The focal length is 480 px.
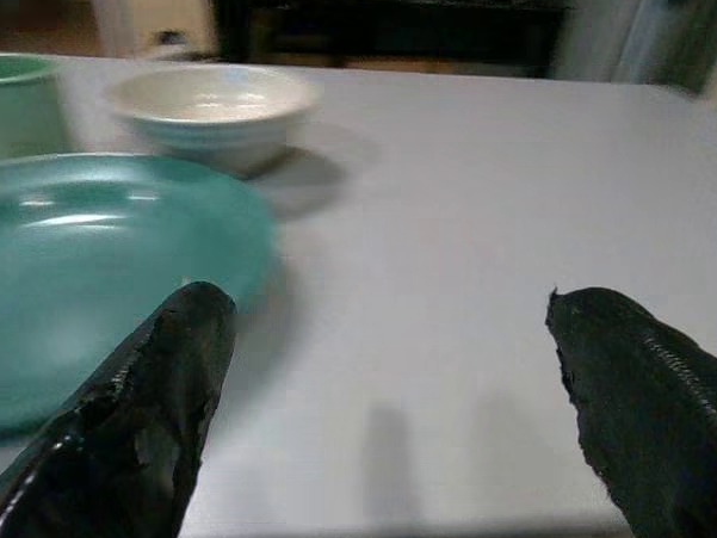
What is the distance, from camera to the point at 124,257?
0.909 ft

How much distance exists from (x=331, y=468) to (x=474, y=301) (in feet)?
0.416

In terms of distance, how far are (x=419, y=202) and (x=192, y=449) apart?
305 millimetres

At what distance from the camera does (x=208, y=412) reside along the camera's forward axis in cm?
8.5

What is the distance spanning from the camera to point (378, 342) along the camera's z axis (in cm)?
24.4

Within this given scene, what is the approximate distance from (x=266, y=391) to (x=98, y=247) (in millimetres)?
144

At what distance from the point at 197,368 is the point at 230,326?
0.061ft

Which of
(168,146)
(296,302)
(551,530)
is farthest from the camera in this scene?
(168,146)

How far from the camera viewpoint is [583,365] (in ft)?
0.288

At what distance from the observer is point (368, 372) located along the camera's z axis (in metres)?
0.229

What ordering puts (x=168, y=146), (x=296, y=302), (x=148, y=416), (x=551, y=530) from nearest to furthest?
(x=148, y=416)
(x=551, y=530)
(x=296, y=302)
(x=168, y=146)

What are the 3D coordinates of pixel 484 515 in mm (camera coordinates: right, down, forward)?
(47, 91, 178)

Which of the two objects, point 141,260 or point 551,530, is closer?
point 551,530

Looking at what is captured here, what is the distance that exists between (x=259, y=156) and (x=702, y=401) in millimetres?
329

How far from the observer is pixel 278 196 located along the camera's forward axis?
1.172 feet

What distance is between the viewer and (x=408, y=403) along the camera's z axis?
0.708 feet

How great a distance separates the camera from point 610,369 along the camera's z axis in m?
0.079

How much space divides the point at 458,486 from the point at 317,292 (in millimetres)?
126

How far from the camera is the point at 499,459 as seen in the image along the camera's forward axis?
19.5 cm

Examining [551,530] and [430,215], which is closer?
[551,530]

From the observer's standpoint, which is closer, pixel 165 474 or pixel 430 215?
pixel 165 474

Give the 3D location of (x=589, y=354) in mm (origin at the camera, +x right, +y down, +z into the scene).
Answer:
(41, 15, 85)

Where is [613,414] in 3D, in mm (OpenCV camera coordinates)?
(42, 24, 79)
